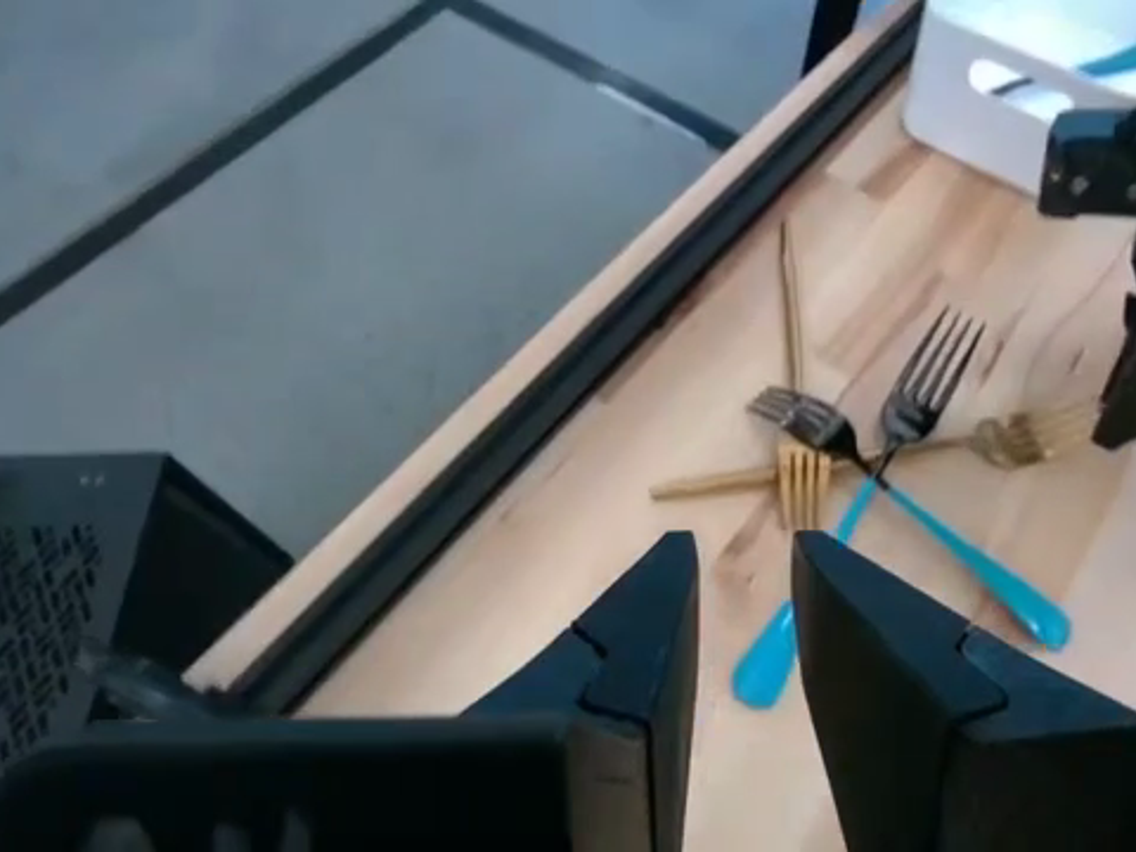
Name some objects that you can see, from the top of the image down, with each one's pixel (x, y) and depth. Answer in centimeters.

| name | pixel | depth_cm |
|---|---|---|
| blue-handled fork | [914, 405] | 37.6 |
| gold fork | [1021, 439] | 37.0 |
| gold fork | [801, 474] | 35.4 |

